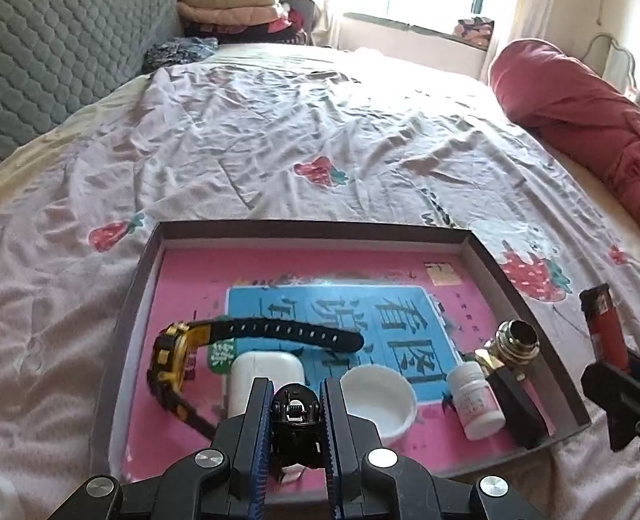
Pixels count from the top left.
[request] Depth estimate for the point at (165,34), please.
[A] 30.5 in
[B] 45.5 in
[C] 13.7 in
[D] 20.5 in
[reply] B
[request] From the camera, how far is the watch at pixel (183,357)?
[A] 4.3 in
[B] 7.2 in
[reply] B
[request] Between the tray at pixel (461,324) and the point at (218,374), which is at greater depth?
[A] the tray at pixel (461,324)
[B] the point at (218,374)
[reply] A
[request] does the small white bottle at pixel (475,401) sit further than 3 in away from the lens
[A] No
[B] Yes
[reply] B
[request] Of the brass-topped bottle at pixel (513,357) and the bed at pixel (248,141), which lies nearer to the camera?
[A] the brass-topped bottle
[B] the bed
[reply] A
